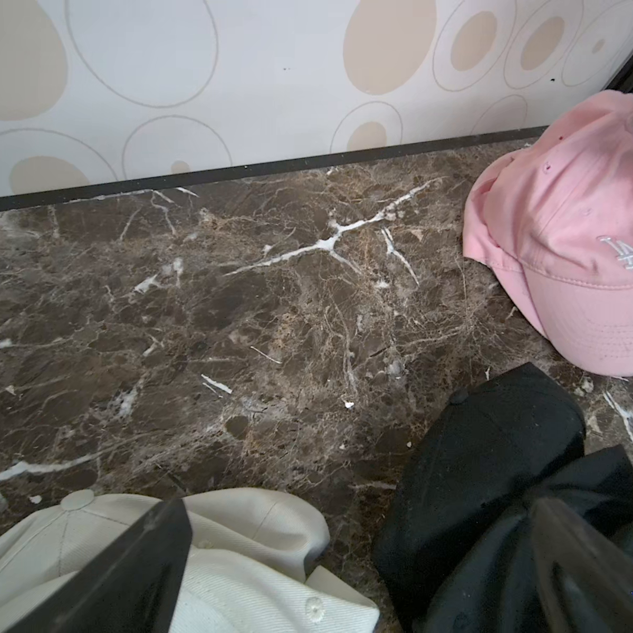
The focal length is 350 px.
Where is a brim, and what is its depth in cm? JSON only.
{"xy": [613, 331], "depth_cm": 32.5}
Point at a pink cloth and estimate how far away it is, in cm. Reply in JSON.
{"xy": [564, 212], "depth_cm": 31.9}
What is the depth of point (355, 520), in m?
0.254
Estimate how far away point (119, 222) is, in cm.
31.1
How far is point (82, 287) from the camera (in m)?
0.279
